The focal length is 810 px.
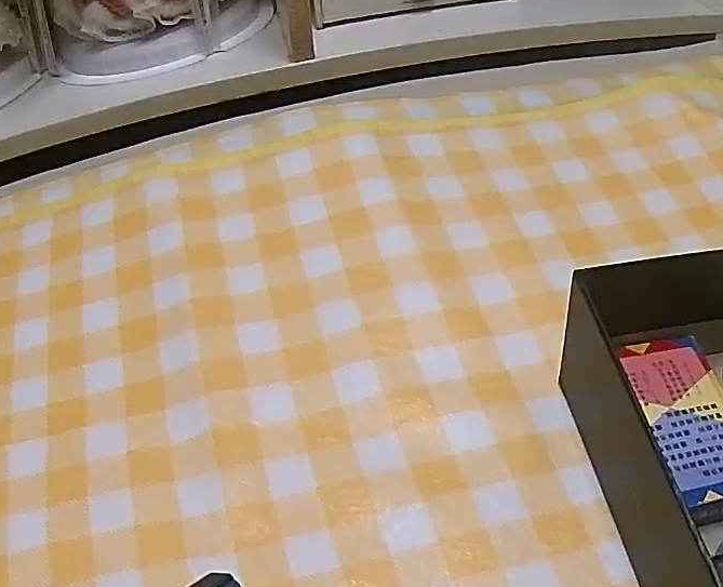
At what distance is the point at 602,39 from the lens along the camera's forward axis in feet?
2.06

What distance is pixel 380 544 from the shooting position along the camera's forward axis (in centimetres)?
31.3

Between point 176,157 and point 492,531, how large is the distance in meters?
0.30

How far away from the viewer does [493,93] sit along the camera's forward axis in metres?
0.54

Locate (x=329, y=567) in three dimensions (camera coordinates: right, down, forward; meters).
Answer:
(-0.015, 0.107, 0.307)

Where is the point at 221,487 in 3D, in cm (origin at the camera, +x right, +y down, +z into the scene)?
(-6.2, 8.1, 33.7)

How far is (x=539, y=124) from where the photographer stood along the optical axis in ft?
1.66

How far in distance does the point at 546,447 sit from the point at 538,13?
42.6 centimetres

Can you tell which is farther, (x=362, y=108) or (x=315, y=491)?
(x=362, y=108)

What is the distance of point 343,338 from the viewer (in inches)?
15.37

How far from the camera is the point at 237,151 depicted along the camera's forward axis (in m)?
0.49

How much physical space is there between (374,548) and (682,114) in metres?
0.35

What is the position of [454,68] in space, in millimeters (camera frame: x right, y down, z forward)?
(69, -180, 625)

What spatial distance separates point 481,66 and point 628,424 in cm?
41.3

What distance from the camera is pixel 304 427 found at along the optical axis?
357 millimetres

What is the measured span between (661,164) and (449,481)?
0.857ft

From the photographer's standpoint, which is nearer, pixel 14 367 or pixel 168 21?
pixel 14 367

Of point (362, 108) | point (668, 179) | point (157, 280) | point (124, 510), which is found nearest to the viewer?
point (124, 510)

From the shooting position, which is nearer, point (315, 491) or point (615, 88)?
point (315, 491)

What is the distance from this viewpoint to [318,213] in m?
0.45

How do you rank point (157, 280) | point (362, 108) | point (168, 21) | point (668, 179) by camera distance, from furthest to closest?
point (168, 21) > point (362, 108) > point (668, 179) > point (157, 280)

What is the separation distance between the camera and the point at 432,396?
0.36m

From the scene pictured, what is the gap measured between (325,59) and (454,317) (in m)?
0.28
